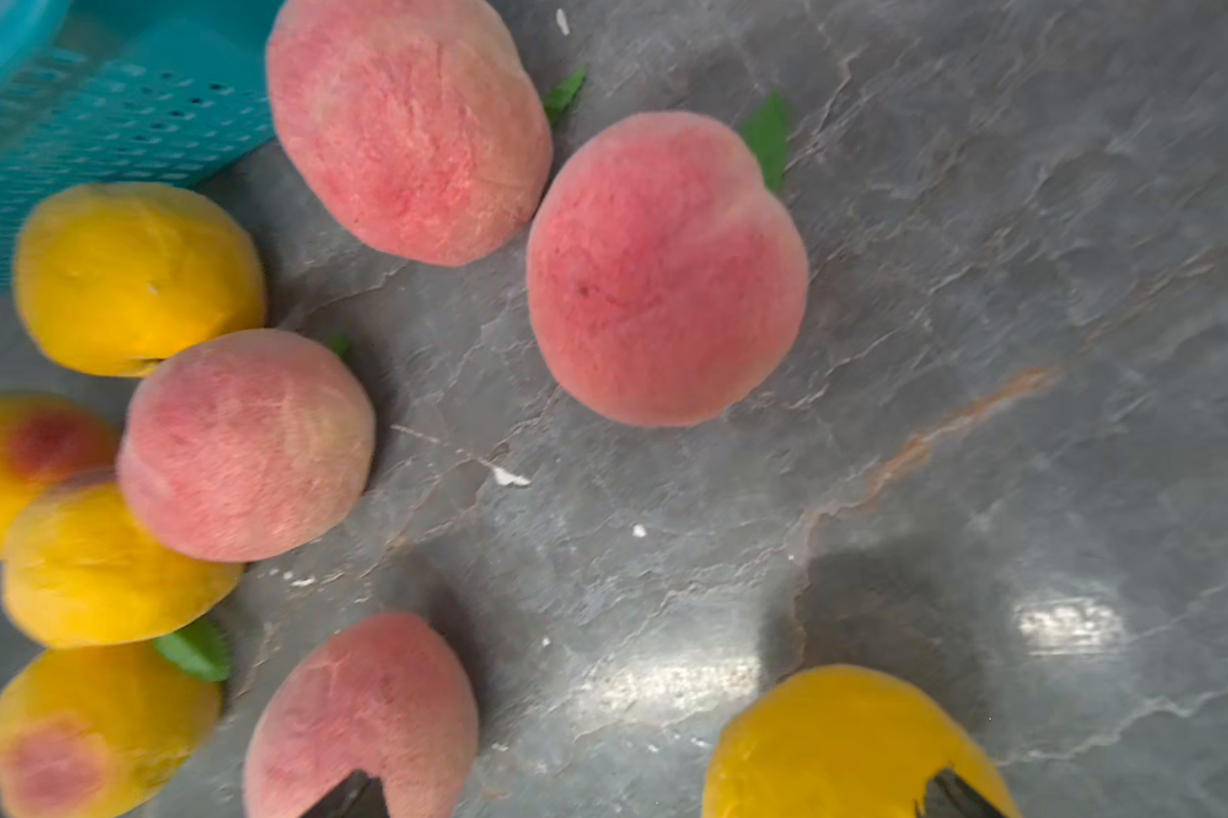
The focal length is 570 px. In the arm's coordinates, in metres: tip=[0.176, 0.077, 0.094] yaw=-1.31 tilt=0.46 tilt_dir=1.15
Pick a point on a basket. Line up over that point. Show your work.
Basket: pixel (95, 75)
Spot straight below the gripper: (777, 533)
Offset right in the image: about -0.191 m
Offset up in the image: about 0.126 m
Image right, in the arm's axes = (cos(yaw), sin(yaw)) = (cos(-1.31), sin(-1.31)) = (0.258, -0.966)
Image up, in the arm's axes = (-sin(yaw), cos(yaw)) = (0.966, 0.258)
Move = offset right * image right + offset up * image up = -0.191 * (0.258, -0.966) + 0.126 * (0.966, 0.258) = (0.072, 0.217) m
New position = tip + move = (0.176, 0.077) + (0.072, 0.217) = (0.248, 0.294) m
Distance to move = sqrt(0.072^2 + 0.217^2) = 0.229 m
Already lined up (within 0.02 m)? 0.229 >= 0.02, so no
